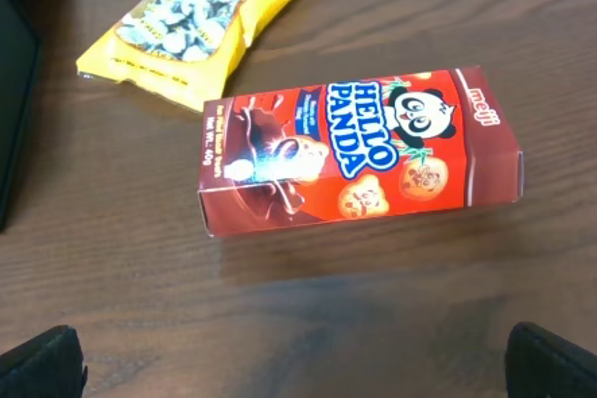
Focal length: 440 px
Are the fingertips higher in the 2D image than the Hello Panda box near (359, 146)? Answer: No.
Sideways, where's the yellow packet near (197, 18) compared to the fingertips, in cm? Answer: 6.1 centimetres to the left.
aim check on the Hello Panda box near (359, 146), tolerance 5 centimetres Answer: Yes
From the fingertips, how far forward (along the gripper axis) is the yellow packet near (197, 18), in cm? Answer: About 24.2 centimetres.
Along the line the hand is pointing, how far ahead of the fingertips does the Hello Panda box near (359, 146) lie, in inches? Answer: Around 4.5 inches to go.
